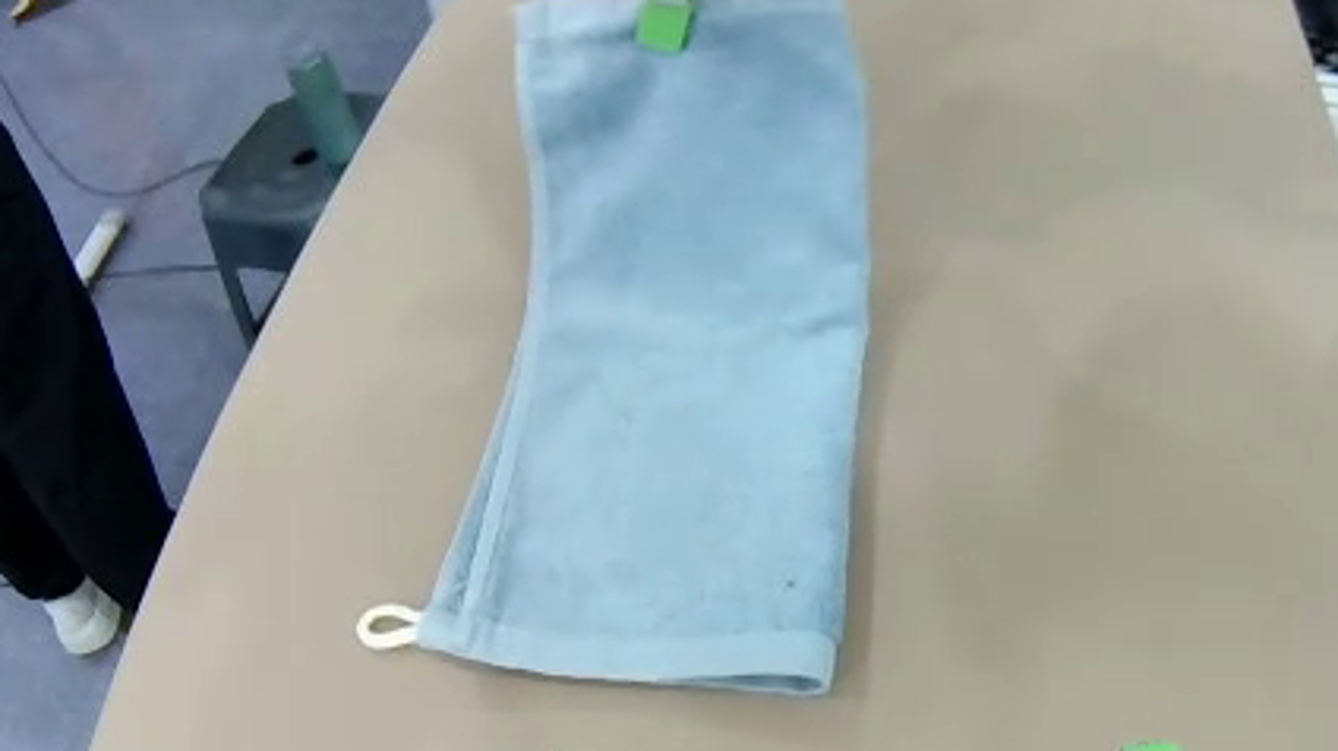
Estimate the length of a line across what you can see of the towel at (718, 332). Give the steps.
Physical size ≈ 17.2 cm
Edge pixels: (523, 315), (866, 345)
Apparent size = √((866 - 523)² + (345 - 315)²) = 344 px
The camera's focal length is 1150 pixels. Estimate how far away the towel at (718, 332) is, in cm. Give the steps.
Distance = focal length · physical size / apparent size = 1150 · 17.2 / 344 = 57.5 cm
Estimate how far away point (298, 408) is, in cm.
53.5
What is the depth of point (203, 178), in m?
1.976
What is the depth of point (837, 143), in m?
0.539
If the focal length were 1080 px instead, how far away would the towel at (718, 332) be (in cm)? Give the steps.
Distance = focal length · physical size / apparent size = 1080 · 17.2 / 344 = 54.0 cm
